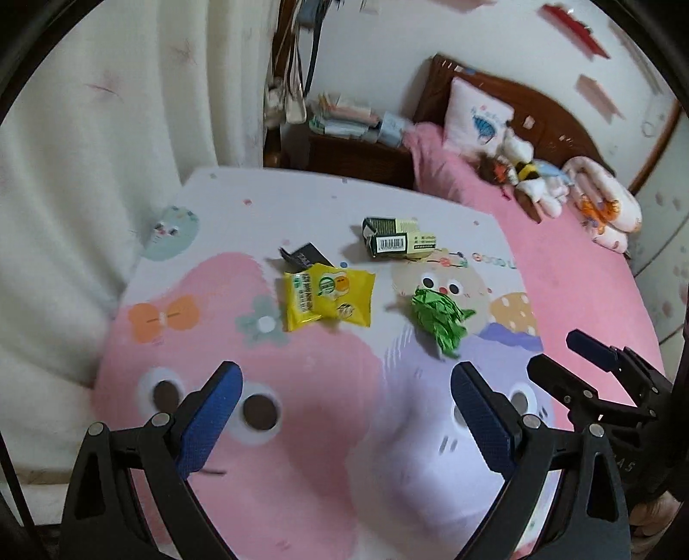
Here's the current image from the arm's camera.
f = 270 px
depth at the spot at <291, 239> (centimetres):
37.1
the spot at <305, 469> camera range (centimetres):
22.0
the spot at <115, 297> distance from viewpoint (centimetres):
26.9
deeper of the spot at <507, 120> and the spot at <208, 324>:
spot at <507, 120>
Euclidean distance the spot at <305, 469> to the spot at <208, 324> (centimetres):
19.4
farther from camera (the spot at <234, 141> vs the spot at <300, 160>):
spot at <300, 160>
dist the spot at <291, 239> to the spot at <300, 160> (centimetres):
102.1
